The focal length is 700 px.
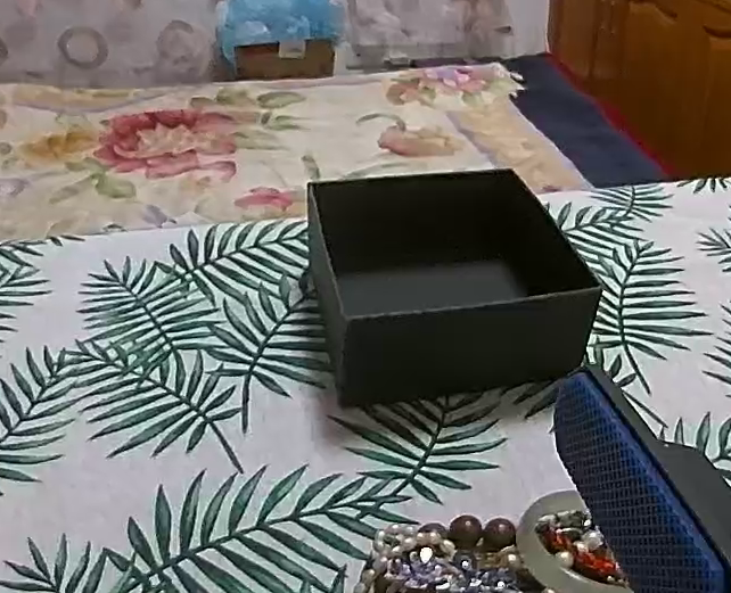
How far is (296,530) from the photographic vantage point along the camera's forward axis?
279mm

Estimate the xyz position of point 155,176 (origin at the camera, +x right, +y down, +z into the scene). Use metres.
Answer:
(-0.353, -0.197, 1.129)

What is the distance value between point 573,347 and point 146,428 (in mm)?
211

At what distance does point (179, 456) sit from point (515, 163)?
1.010 meters

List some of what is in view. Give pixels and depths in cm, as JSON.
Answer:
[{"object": "palm-leaf tablecloth", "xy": [162, 408], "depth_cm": 33.0}]

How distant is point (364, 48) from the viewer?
2.214 m

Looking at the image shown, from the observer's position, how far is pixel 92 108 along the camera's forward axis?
1.348m

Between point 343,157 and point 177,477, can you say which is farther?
point 343,157

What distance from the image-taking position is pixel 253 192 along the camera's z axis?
109.5 centimetres

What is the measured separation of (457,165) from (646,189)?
693 millimetres

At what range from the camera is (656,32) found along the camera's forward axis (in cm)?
177.8

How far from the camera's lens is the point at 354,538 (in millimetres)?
278

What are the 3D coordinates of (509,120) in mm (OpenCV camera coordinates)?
(300, -351, 1383)

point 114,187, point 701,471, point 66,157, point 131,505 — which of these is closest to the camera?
point 701,471

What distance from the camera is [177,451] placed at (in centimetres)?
31.0

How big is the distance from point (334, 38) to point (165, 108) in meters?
0.875

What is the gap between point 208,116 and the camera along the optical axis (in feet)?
4.390

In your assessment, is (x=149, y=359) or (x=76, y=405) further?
(x=149, y=359)
